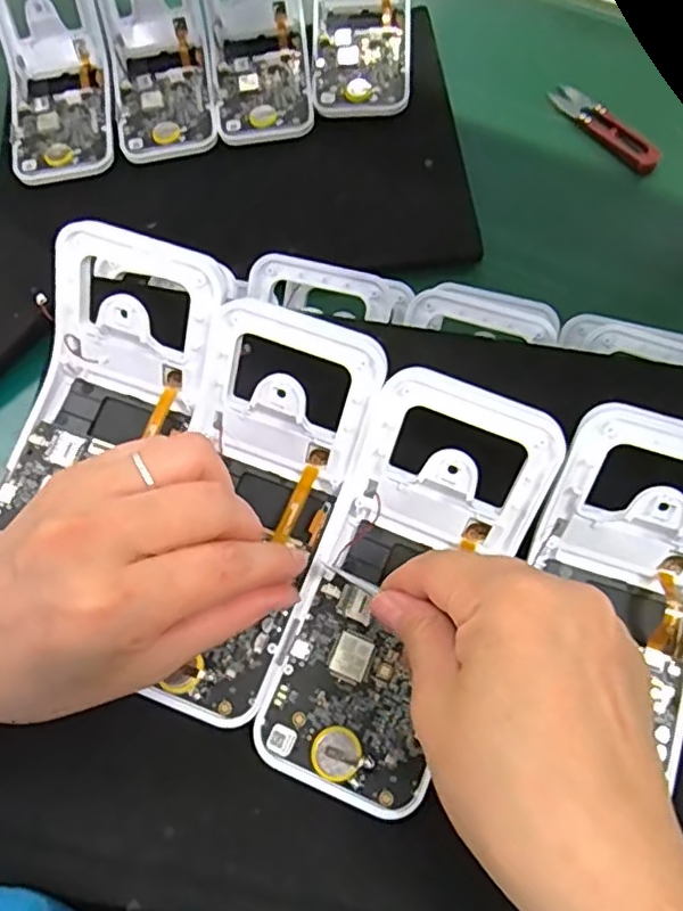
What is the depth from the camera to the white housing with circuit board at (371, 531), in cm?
27.3
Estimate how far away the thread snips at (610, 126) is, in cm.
49.3
